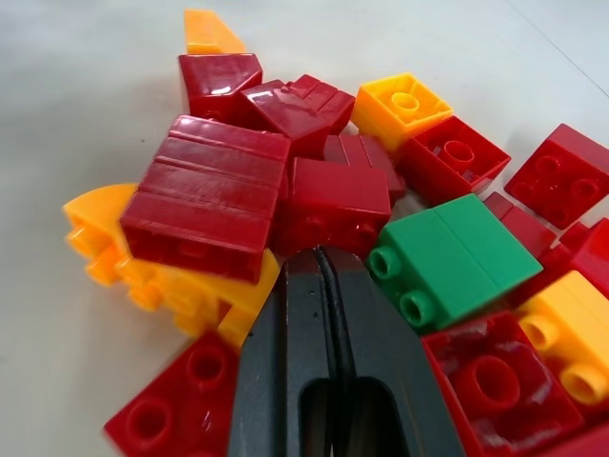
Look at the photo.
Query: How far away from the viewer does the red brick at (334, 204) sit (centimetres)? Leave out the unit. It may not be in the frame, in which case answer can't see it.
Result: 10.9
Query: From where this photo was taken, how far away is the spot at pixel (258, 289) (centimetres)? Leave out the unit.
Result: 9.3
Query: Checking: how far is the spot at pixel (71, 405) from my camera right now (centimetres)? Leave out the unit.
Result: 9.5
